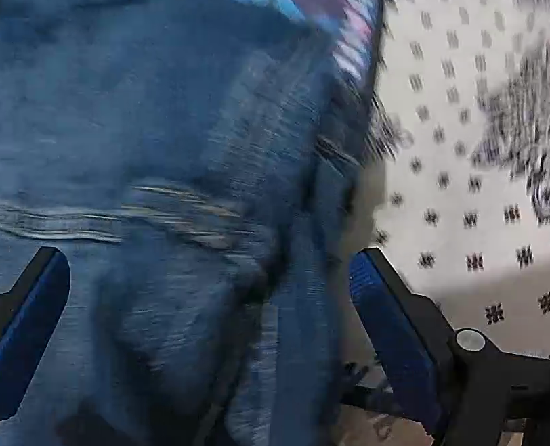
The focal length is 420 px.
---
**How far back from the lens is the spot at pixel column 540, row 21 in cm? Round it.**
about 17 cm

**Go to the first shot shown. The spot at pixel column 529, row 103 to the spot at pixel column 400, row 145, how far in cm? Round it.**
about 6 cm

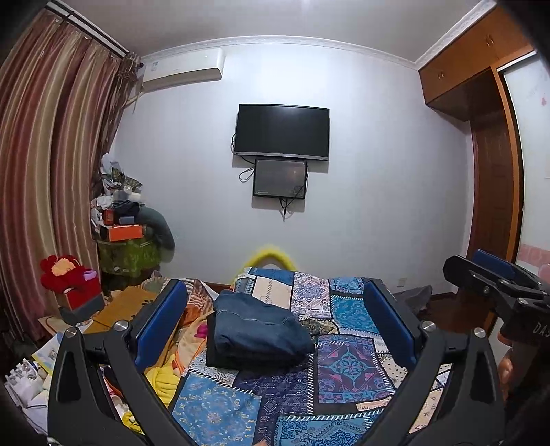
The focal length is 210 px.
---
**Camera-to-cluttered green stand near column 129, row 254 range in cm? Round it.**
about 125 cm

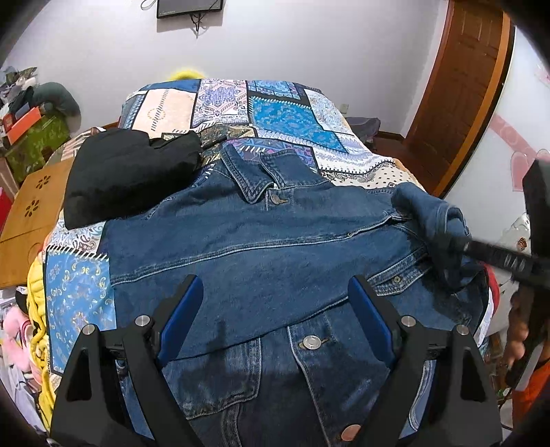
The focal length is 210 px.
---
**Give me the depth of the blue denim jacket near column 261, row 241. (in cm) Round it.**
about 25 cm

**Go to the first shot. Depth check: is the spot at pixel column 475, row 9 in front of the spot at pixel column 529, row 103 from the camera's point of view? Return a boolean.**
false

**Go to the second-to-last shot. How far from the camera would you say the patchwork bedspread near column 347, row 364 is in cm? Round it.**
about 45 cm

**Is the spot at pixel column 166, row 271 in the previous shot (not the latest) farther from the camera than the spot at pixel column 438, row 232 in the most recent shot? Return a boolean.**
true

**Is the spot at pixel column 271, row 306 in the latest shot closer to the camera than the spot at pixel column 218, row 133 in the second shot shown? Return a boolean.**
true

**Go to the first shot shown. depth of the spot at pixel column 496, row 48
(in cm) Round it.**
about 18 cm

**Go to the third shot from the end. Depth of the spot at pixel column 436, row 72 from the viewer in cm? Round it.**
about 19 cm

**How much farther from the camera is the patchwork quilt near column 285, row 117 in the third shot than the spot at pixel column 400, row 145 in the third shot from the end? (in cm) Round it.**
40 cm

